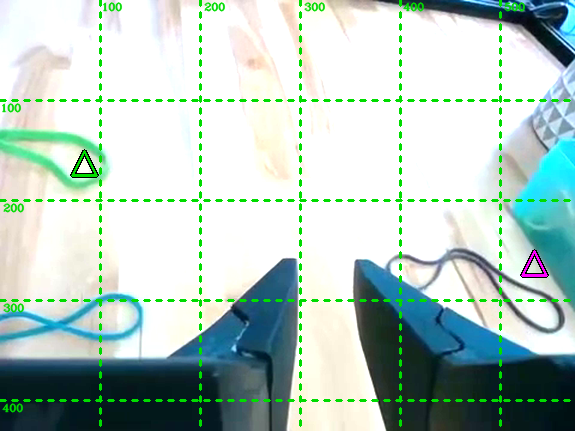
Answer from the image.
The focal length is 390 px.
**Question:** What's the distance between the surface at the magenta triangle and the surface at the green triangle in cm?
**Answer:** 33.5

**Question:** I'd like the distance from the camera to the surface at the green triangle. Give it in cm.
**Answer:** 25.9

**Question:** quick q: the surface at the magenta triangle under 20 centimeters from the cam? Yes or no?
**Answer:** no

